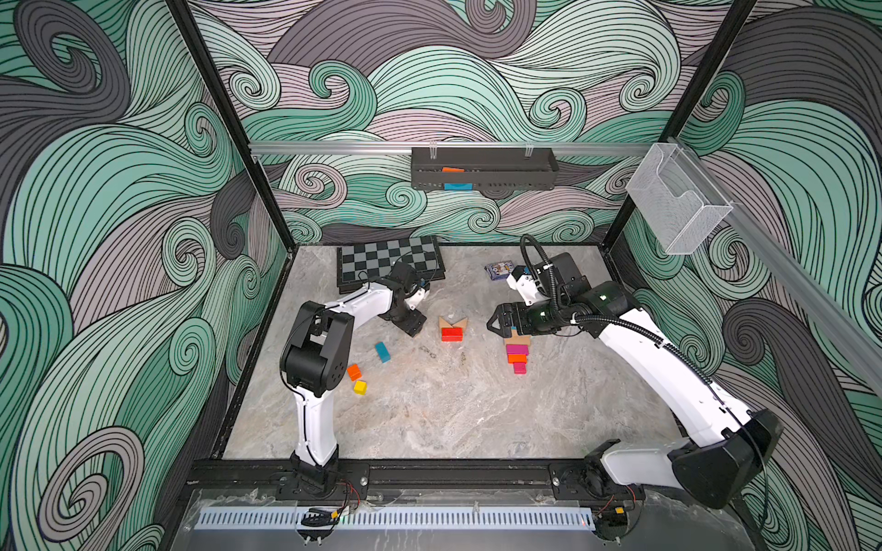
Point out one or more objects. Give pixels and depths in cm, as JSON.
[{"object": "magenta rectangular block", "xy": [516, 348], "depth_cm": 95.7}, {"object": "teal small block", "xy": [384, 355], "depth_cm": 94.0}, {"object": "red rectangular block", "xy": [448, 334], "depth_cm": 98.3}, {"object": "clear acrylic holder", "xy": [675, 198], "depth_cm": 79.5}]
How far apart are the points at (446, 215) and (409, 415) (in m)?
0.67
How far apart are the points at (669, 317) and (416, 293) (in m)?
0.73
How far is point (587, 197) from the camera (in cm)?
113.2
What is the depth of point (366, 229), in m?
1.23
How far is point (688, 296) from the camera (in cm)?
89.5
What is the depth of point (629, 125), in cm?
93.6
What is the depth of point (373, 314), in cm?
67.0
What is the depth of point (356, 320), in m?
0.59
